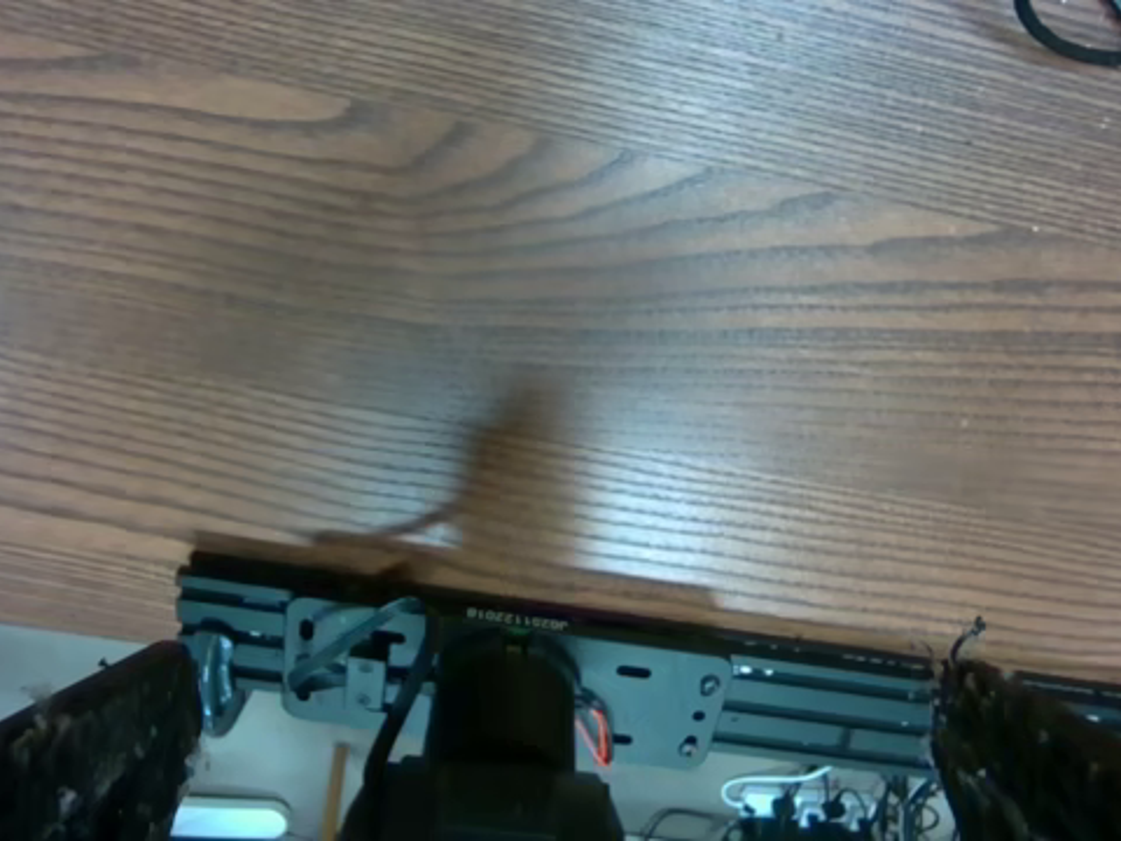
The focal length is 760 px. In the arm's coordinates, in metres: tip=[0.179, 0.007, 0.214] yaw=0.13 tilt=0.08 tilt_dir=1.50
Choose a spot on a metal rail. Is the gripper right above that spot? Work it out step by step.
Metal rail: at (809, 687)
Going straight down, the gripper lands at: (566, 299)
Error right in the picture ≈ 0.115 m
Error up in the picture ≈ -0.182 m
Picture right, in the arm's axes = (cos(yaw), sin(yaw)) = (cos(0.13), sin(0.13)) = (0.992, 0.130)
Picture up, in the arm's axes = (-sin(yaw), cos(yaw)) = (-0.130, 0.992)
Move = error right * picture right + error up * picture up = 0.115 * (0.992, 0.130) + (-0.182) * (-0.130, 0.992) = (0.138, -0.166) m
New position = tip + move = (0.179, 0.007) + (0.138, -0.166) = (0.317, -0.159) m
Distance to move = sqrt(0.138^2 + (-0.166)^2) = 0.216 m
Lined up (within 0.02 m)? 0.216 >= 0.02, so no
